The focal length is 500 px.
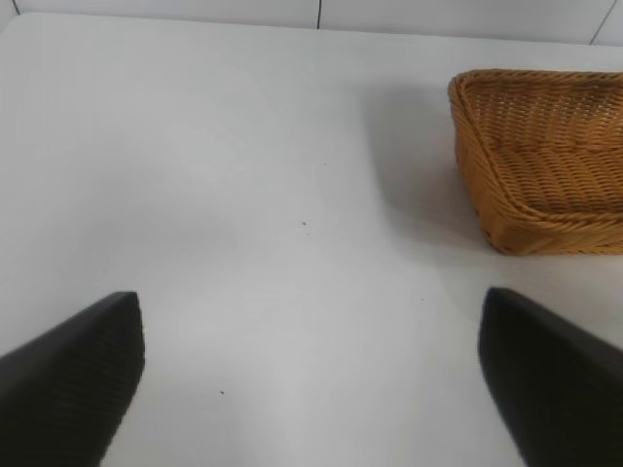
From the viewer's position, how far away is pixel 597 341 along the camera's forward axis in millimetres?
93

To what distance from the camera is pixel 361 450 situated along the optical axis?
0.33 meters

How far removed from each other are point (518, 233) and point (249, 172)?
25.1 centimetres

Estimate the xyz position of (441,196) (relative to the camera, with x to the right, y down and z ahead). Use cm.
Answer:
(12.1, -2.4, 49.4)

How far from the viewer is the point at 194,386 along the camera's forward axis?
0.35 meters

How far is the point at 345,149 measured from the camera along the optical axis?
527 mm

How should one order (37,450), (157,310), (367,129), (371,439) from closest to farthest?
(37,450) → (371,439) → (157,310) → (367,129)

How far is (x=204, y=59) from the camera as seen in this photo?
611 mm

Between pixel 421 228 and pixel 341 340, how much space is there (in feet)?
0.47

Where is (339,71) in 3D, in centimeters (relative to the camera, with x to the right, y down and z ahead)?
(2.7, -18.4, 62.0)

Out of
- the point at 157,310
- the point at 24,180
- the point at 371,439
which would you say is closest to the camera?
the point at 371,439

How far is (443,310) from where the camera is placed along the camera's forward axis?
1.328ft

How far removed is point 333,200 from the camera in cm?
47.8

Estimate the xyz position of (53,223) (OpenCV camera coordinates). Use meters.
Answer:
(-0.226, 0.002, 0.432)

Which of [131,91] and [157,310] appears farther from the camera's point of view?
[131,91]

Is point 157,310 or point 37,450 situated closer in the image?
point 37,450

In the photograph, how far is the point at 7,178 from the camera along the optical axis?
46.2 cm

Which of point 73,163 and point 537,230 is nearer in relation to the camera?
point 537,230

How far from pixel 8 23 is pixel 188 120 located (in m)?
0.29

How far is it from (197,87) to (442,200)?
0.994 ft

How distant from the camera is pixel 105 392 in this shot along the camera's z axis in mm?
104

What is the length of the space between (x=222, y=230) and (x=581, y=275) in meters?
0.32

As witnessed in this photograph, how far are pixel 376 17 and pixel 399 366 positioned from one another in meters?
0.51
